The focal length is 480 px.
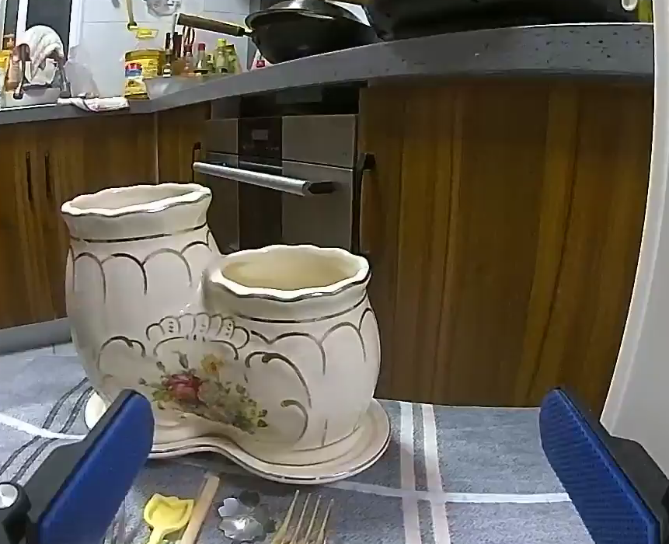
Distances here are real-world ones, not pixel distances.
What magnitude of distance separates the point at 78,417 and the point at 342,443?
0.619 ft

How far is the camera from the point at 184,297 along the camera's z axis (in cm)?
22.2

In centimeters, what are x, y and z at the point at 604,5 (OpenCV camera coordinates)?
(27.8, -27.5, 38.0)

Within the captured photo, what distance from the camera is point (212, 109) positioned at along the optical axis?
107.1 cm

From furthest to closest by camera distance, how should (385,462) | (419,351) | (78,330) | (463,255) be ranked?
1. (419,351)
2. (463,255)
3. (385,462)
4. (78,330)

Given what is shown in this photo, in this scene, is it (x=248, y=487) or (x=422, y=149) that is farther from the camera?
(x=422, y=149)

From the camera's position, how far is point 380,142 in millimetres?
589

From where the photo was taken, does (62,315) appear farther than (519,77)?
Yes

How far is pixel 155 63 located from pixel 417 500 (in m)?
1.88

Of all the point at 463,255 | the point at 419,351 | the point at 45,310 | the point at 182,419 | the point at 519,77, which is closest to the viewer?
the point at 182,419

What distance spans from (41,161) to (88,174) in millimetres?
167

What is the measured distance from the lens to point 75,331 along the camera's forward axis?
22.5cm

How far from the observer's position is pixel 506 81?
1.378 feet

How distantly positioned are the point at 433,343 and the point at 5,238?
1347mm

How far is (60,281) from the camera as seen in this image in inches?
54.73

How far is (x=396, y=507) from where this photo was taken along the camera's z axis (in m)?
0.23

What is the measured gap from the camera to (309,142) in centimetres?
72.3

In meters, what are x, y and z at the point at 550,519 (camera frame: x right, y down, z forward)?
(0.114, 0.132, 0.211)

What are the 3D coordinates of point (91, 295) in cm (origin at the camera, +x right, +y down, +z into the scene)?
(-11.9, 1.2, 21.2)

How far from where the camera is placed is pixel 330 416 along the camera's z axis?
0.22m

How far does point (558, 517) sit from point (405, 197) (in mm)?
422

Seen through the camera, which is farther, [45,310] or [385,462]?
[45,310]

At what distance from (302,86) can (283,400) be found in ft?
1.85
